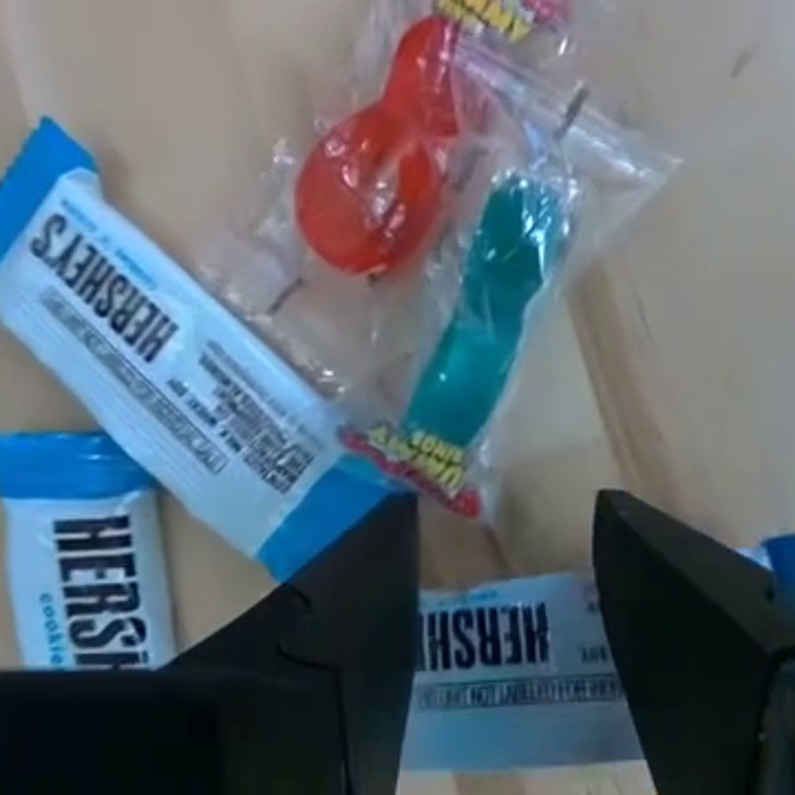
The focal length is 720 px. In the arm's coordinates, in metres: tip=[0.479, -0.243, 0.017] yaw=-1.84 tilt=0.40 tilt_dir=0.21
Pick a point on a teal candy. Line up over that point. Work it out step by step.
Teal candy: pixel (520, 235)
Where the gripper would land: (528, 504)
Gap right in the image ≈ -0.001 m
Gap up in the image ≈ 0.043 m
Image right, in the arm's axes = (cos(yaw), sin(yaw)) = (cos(-1.84), sin(-1.84)) = (-0.266, -0.964)
Image up, in the arm's axes = (-sin(yaw), cos(yaw)) = (0.964, -0.266)
Move = gap right · image right + gap up · image up = -0.001 · (-0.266, -0.964) + 0.043 · (0.964, -0.266) = (0.042, -0.010) m
New position = tip + move = (0.479, -0.243) + (0.042, -0.010) = (0.521, -0.253) m
Distance to move = √(0.042² + (-0.010)²) = 0.043 m
Lined up before the move (within 0.02 m)? 0.043 ≥ 0.02, so no
